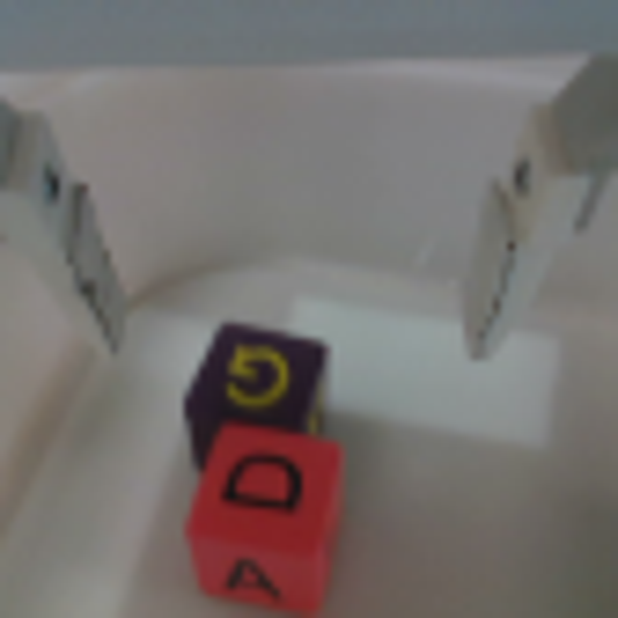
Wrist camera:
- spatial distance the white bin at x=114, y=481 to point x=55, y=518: 0.02 m.
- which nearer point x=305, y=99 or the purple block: The purple block.
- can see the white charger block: No.
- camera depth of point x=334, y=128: 0.27 m.
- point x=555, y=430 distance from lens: 0.26 m.
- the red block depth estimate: 0.19 m.
